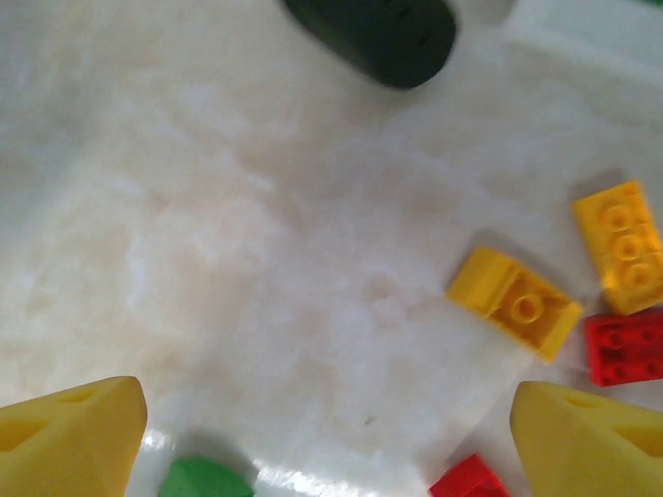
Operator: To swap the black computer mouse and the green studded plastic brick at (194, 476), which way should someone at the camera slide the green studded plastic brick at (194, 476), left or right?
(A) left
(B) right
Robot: (B) right
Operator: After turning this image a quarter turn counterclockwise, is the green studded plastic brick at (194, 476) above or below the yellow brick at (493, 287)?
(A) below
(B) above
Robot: (A) below
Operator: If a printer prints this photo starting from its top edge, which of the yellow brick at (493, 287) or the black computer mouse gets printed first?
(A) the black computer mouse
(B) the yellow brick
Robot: (A) the black computer mouse
